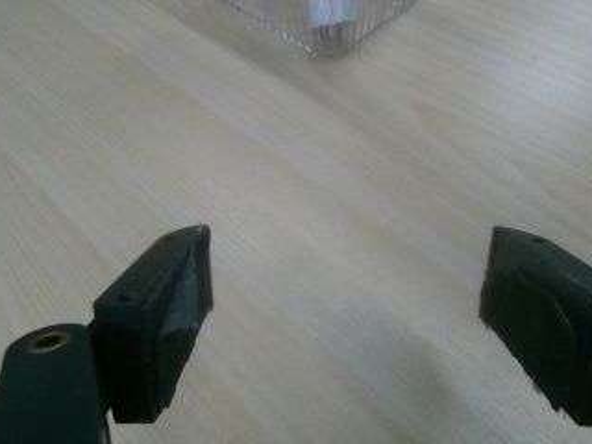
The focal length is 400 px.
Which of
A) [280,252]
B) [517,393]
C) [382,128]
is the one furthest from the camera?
[382,128]

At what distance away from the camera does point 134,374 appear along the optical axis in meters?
0.07

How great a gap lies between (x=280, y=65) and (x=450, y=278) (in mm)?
137

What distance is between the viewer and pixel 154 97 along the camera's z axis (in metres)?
0.21

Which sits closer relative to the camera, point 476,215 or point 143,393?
point 143,393

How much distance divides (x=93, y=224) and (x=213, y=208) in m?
0.05

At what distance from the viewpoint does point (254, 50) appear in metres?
0.22

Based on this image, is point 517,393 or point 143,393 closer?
point 143,393

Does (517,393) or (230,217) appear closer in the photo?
(517,393)

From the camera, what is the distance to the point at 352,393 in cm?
13.3

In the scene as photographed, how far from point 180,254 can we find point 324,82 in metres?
0.15

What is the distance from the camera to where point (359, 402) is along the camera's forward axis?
0.430 feet

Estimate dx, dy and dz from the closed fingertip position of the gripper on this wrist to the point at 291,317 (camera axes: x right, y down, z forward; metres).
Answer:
(-0.014, 0.026, 0.034)

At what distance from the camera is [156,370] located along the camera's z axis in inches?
2.74

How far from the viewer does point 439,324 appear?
14.0cm

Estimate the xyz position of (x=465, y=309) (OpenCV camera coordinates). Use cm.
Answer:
(6.1, 3.2, 14.2)

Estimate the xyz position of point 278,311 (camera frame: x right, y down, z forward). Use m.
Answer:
(-0.006, 0.033, 0.148)

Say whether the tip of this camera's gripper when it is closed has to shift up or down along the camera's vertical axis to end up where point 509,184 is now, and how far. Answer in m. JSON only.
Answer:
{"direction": "up", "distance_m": 0.024}

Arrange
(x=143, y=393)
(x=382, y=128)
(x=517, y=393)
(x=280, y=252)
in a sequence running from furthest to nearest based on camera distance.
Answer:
1. (x=382, y=128)
2. (x=280, y=252)
3. (x=517, y=393)
4. (x=143, y=393)

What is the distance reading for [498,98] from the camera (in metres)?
0.19

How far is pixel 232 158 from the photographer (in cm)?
18.4

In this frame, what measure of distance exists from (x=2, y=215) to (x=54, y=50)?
108mm

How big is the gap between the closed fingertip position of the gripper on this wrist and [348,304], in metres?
0.04

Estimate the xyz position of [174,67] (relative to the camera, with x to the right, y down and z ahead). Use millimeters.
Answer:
(-64, -82, 215)

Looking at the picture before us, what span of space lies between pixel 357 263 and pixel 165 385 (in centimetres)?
9.5

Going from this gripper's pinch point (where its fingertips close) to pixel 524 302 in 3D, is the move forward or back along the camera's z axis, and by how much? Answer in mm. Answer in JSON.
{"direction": "back", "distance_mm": 30}

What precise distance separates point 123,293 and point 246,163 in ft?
0.39
